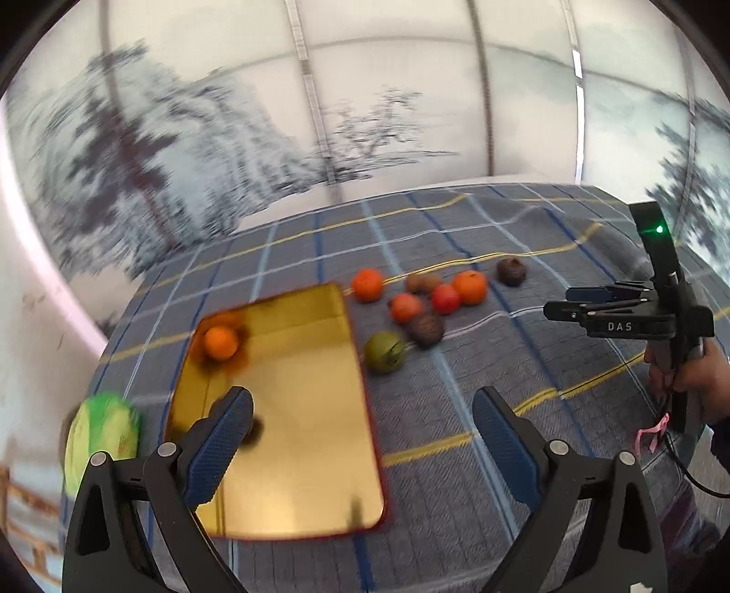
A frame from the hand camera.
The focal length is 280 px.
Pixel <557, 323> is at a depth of 26 cm.
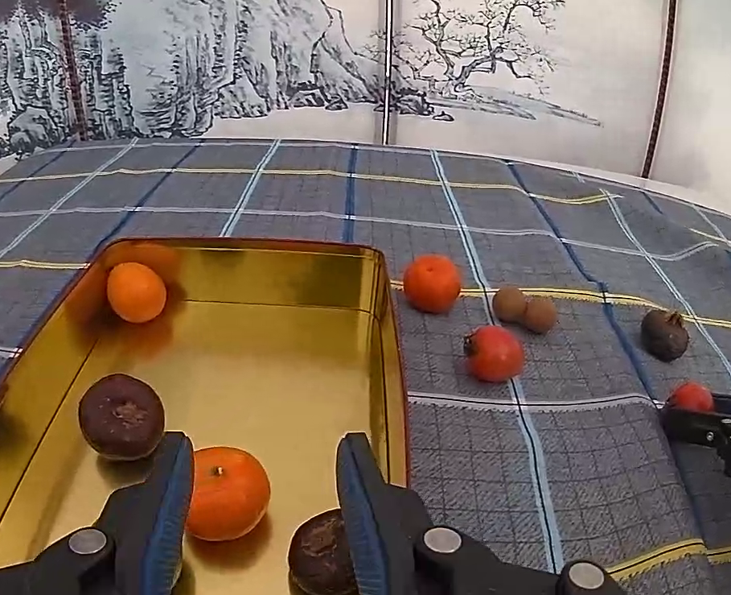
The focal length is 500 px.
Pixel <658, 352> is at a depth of 31 cm.
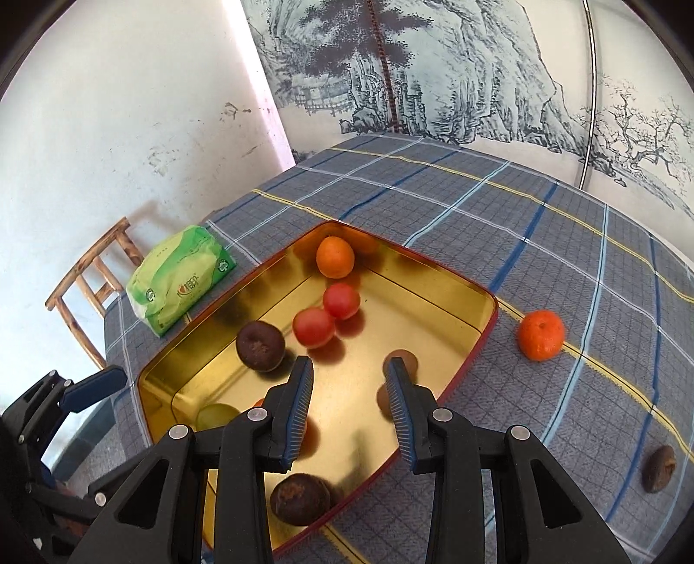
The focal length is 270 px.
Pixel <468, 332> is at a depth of 20 cm.
